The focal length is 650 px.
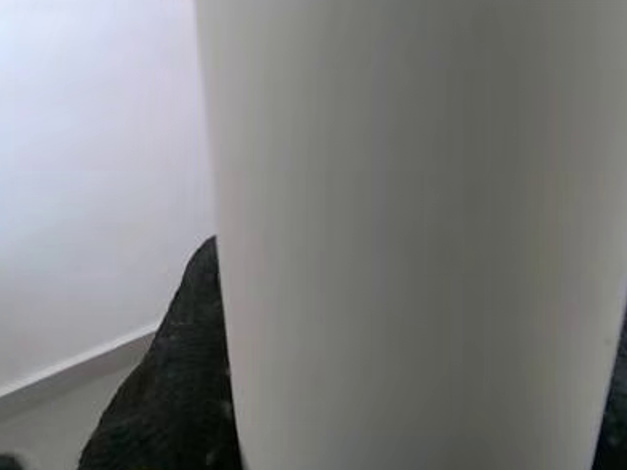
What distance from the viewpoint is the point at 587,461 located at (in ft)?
0.198

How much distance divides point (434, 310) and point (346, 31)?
25mm

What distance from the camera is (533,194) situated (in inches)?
2.17

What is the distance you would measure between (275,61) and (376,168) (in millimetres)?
13

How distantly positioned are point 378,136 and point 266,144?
11mm

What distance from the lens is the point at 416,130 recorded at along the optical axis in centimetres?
5.4

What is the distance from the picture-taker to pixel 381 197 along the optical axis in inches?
2.21

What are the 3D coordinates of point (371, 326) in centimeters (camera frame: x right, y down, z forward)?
(0.5, 0.8, 5.8)

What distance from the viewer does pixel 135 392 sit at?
0.222 feet

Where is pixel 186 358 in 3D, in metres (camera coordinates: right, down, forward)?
(-0.013, 0.013, 0.066)

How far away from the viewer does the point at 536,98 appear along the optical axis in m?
0.052

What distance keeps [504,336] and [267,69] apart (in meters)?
0.032

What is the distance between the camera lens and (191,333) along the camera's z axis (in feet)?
0.231

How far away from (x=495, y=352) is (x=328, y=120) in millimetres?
25

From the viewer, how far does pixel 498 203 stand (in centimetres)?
5.5

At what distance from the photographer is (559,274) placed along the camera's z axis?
2.27 inches

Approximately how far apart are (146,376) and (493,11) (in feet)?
0.162

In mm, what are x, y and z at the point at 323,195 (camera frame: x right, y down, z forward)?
(1, -3, 58)
